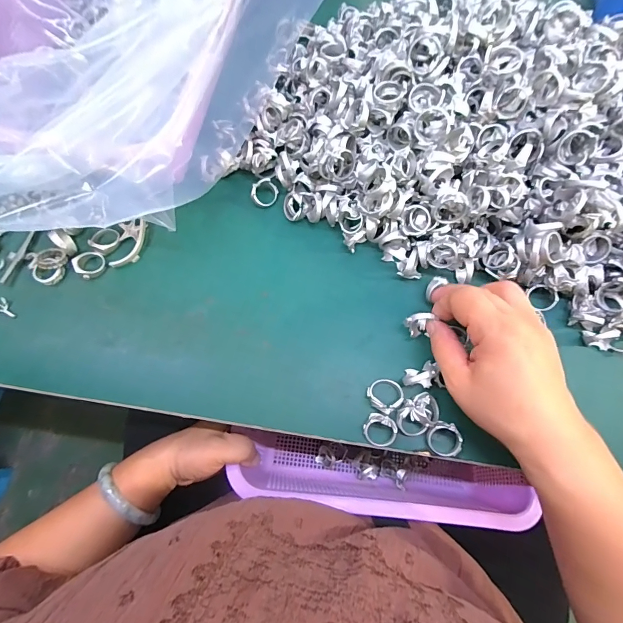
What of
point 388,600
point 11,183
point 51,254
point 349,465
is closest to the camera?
point 388,600

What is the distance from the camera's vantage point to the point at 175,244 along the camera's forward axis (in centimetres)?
31.5

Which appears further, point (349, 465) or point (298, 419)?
point (349, 465)

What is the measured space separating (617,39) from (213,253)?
382mm

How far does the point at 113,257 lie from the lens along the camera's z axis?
1.038ft

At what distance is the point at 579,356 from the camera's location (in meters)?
0.290

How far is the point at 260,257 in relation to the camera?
0.315 metres

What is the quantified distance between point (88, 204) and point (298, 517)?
25.0 cm

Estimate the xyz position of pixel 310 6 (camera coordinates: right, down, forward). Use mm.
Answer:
(-1, -327, 383)

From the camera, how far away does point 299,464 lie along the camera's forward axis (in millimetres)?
402

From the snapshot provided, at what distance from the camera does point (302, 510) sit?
0.249 m

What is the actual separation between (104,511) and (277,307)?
219 mm

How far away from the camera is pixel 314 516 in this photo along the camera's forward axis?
0.827 feet

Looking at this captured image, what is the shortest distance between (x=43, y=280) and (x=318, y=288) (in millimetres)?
235

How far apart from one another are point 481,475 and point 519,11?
44.3 centimetres

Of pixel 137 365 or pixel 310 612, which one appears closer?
pixel 310 612

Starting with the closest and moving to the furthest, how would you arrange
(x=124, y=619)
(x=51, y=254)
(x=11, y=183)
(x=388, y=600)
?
(x=124, y=619) < (x=388, y=600) < (x=11, y=183) < (x=51, y=254)

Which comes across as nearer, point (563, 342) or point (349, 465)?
point (563, 342)

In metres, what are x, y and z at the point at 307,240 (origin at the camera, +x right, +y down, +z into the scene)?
(-0.003, -0.063, 0.320)

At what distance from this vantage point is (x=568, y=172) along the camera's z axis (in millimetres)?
277

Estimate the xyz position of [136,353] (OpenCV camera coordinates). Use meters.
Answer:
(-0.142, 0.034, 0.290)

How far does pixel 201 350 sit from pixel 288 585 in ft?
0.576

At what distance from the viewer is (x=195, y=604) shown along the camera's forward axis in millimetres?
162
